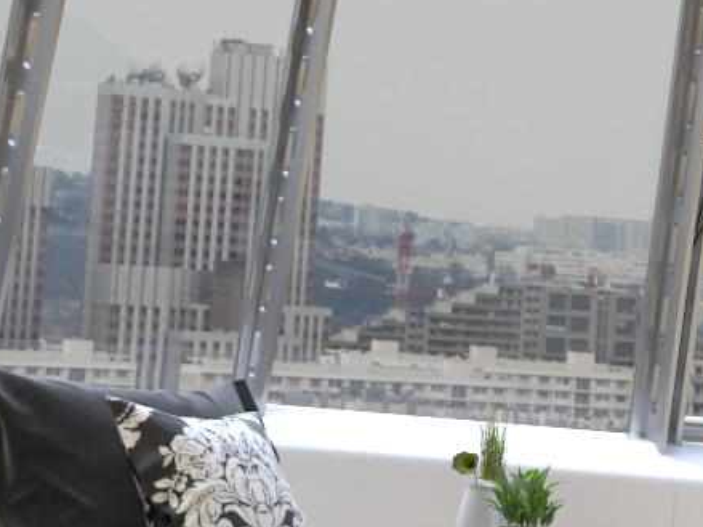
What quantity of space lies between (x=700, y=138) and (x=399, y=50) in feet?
3.99

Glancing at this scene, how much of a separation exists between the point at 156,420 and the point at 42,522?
1.32 ft

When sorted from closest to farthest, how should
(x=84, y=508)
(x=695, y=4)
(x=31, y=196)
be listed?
(x=84, y=508), (x=31, y=196), (x=695, y=4)

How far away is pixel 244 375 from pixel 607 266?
1598 millimetres

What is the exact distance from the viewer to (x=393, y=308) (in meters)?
6.13

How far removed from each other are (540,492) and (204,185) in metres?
1.98

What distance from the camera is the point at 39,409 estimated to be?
3851 mm

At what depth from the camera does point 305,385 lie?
622 cm

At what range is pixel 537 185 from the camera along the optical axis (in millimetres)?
5994

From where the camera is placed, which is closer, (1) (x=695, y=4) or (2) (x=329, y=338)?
(1) (x=695, y=4)

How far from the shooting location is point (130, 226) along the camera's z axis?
5671 millimetres

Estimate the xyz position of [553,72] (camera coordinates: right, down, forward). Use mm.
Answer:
(815, -777, 5866)

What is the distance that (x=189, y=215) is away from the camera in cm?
580

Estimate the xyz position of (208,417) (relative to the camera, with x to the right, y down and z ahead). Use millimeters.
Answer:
(-420, 452, 4193)

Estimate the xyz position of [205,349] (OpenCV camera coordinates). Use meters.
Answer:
(-0.62, 0.37, 6.06)

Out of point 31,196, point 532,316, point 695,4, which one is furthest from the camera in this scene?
point 532,316

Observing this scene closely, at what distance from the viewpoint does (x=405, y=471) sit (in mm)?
5739

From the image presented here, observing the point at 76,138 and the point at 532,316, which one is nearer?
the point at 76,138

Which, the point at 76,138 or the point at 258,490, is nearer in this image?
the point at 258,490

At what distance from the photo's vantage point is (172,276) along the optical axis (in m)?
5.85

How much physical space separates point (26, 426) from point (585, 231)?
2.96 meters

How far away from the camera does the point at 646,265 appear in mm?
6095

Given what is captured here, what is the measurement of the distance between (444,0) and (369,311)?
4.43ft
